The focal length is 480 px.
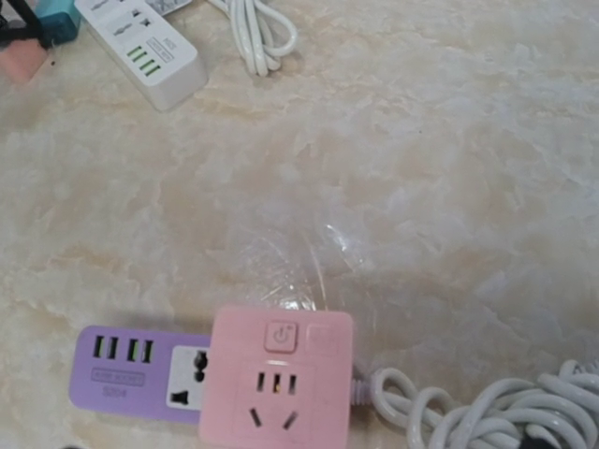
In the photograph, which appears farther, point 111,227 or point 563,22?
point 563,22

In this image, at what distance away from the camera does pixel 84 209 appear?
1.092 feet

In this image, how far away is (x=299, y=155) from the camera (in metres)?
0.333

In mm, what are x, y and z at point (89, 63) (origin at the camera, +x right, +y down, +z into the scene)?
(-184, -145, 396)

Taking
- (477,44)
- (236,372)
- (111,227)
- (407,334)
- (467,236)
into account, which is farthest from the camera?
(477,44)

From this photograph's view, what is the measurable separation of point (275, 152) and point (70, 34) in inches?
9.69

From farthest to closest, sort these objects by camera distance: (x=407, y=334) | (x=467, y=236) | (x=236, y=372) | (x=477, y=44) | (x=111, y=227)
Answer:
1. (x=477, y=44)
2. (x=111, y=227)
3. (x=467, y=236)
4. (x=407, y=334)
5. (x=236, y=372)

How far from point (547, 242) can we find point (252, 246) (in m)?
0.193

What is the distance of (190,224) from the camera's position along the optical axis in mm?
319

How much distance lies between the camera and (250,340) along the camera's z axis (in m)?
0.192

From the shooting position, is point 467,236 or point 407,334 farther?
point 467,236

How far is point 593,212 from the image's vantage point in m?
0.294

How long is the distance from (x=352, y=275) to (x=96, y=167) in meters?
0.208

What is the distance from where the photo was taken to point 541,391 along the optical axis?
23.5 centimetres

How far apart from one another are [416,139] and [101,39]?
10.77 inches

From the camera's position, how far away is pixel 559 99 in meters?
0.333

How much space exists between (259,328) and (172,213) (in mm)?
156

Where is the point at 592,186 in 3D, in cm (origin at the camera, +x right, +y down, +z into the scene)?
(20.9, -2.7, 30.2)

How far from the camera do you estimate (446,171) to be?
0.317 m

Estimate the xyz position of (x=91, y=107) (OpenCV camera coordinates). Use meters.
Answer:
(-0.169, -0.098, 0.373)

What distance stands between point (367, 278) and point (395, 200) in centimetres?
5.7

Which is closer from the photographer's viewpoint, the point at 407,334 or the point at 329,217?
the point at 407,334

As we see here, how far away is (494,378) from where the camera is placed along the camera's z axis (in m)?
0.259
